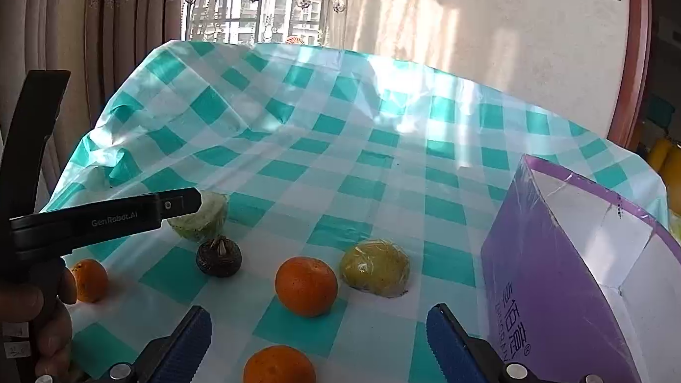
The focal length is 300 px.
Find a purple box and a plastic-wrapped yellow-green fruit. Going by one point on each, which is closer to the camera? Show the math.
Purple box: at (569, 325), depth ≈ 10.1 cm
Plastic-wrapped yellow-green fruit: at (376, 268), depth ≈ 23.7 cm
Comparison: 10.1 < 23.7
Answer: purple box
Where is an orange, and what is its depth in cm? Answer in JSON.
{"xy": [278, 378], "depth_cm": 14.4}
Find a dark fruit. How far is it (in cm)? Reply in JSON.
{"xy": [218, 256], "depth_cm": 23.1}
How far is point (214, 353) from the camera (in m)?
0.182
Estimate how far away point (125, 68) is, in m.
0.769
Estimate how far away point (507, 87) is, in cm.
78.2
